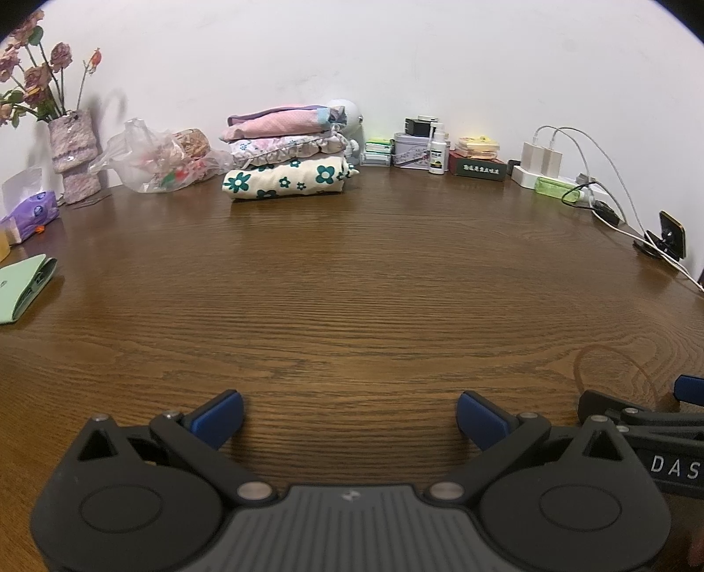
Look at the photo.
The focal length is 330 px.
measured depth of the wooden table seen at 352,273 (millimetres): 257
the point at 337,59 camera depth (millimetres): 492
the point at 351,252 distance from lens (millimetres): 284
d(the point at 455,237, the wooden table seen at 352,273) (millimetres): 128
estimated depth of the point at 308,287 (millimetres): 239
